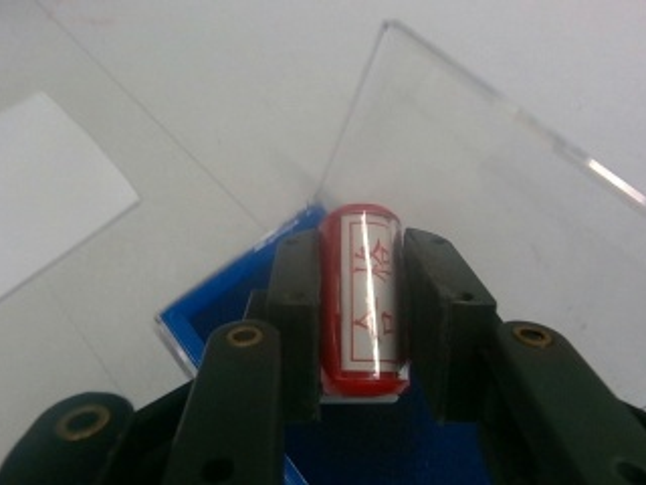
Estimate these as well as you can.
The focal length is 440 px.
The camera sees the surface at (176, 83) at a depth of 26 cm.
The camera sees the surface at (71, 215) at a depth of 22 cm.
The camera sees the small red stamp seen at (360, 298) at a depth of 9 cm.
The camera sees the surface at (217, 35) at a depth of 28 cm.
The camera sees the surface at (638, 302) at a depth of 20 cm.
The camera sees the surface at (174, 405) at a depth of 7 cm.
